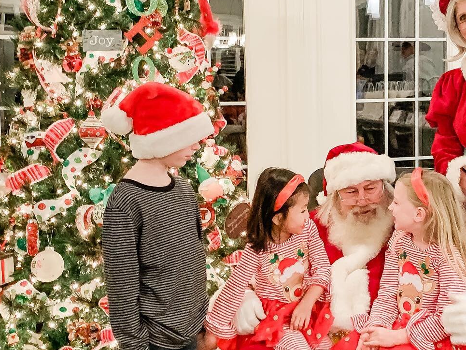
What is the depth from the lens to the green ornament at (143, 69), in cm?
256.4
